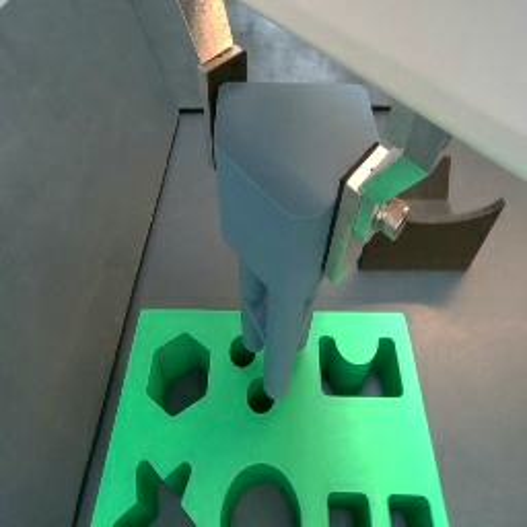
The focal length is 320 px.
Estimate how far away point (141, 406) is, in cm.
24.9
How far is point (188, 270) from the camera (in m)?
0.372
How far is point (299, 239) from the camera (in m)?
0.125
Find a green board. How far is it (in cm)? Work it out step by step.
Position in the image: (350, 431)
Edge pixels: (116, 418), (425, 418)
Span in the image = 425 - 116 = 309 px
Actual span ≈ 23.1 cm
Depth = focal length · actual span / span in the image = 320 · 23.1 / 309 = 23.9 cm
